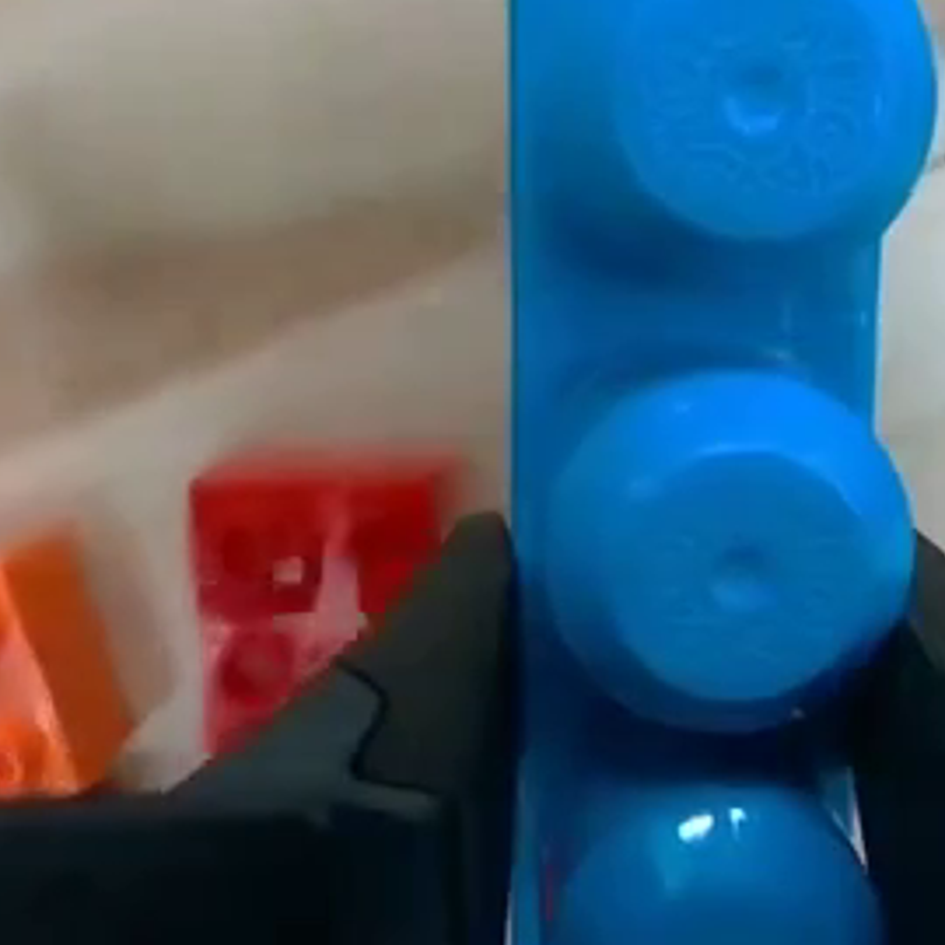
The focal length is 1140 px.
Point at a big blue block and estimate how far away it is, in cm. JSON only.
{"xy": [719, 29], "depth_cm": 7.2}
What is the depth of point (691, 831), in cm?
7.8
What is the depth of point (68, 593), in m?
0.153
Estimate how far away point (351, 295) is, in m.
0.153
